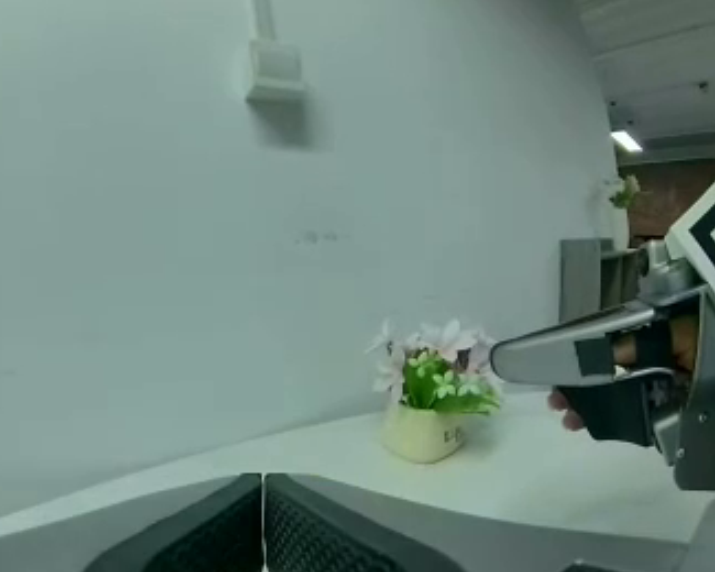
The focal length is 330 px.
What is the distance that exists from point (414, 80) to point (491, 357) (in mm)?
650

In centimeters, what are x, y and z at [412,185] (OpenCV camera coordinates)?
(11.1, -19.4, 66.4)

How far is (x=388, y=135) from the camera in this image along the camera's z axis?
0.624 meters

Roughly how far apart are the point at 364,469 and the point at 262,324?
25.4cm

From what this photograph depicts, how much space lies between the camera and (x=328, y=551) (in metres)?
0.074

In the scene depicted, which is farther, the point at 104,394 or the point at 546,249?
the point at 546,249

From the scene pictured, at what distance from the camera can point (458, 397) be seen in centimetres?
41.8

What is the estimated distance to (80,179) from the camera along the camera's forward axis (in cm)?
31.8

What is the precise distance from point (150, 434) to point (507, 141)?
3.443ft

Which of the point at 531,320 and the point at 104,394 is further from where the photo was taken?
the point at 531,320

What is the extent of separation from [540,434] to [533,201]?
716mm

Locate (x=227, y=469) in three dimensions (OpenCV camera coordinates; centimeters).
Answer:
(-16.8, 25.8, 39.5)

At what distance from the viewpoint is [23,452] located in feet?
0.865

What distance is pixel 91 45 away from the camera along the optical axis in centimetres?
30.9

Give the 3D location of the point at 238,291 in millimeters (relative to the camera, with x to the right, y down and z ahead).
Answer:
(-169, 7, 458)

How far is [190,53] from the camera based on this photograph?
0.397 metres

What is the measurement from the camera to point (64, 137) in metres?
0.301

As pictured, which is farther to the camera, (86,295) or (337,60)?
(337,60)

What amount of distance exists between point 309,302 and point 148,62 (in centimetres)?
43.7

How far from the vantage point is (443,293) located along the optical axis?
2.397 feet

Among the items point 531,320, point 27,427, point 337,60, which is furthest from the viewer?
point 531,320

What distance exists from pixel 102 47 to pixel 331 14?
0.410 meters

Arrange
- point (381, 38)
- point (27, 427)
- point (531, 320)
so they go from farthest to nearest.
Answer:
point (531, 320)
point (381, 38)
point (27, 427)
